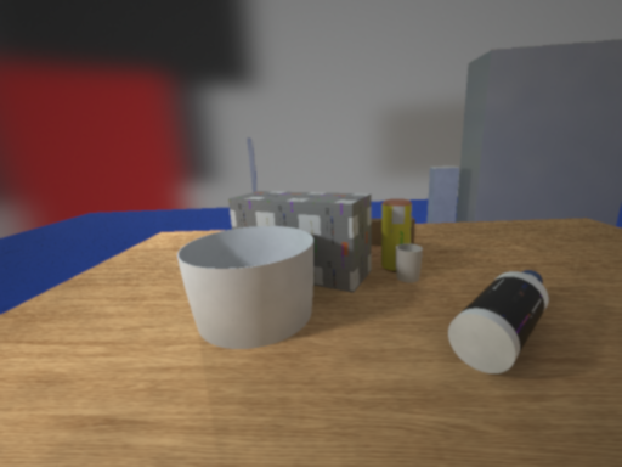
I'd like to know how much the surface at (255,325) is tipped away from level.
about 84°
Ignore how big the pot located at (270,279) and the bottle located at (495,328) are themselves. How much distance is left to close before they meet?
about 177mm
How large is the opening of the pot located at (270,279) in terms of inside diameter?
about 184mm
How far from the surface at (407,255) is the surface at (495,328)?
about 224mm
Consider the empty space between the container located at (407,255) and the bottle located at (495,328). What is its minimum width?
about 119mm
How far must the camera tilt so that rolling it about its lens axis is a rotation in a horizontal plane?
about 74°
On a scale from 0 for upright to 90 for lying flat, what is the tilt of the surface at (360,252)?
about 0°
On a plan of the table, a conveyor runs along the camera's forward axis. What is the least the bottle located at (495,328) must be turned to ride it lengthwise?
about 48°
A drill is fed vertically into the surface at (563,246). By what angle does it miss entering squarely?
about 0°
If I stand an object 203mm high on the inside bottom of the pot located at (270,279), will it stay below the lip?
no
